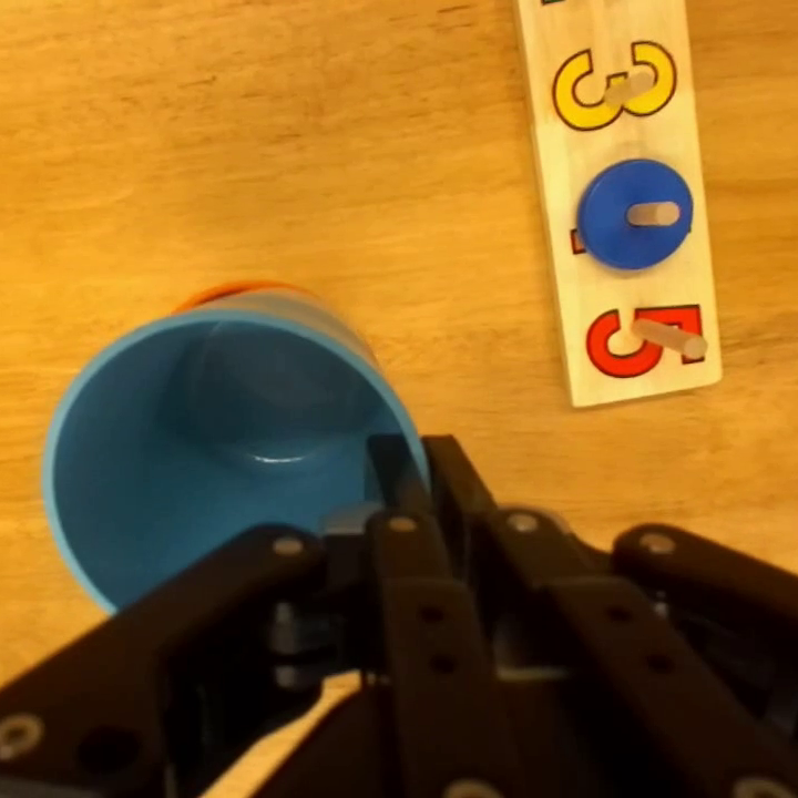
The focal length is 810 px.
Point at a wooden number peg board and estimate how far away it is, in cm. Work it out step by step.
Location: (603, 45)
Edges: (543, 204), (702, 185)
Apparent span = √((702 − 543)² + (204 − 185)²) = 160 px
Real span ≈ 5.5 cm
Depth = focal length × real span ÷ apparent span = 810 × 5.5 ÷ 160 = 27.8 cm
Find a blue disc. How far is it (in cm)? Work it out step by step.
Location: (637, 181)
Edges: (577, 215), (693, 215)
Apparent span = 693 − 577 = 116 px
Real span ≈ 4.0 cm
Depth = focal length × real span ÷ apparent span = 810 × 4.0 ÷ 116 = 27.9 cm
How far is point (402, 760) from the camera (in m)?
0.073
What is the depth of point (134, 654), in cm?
9.5
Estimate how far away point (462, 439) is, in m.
0.328
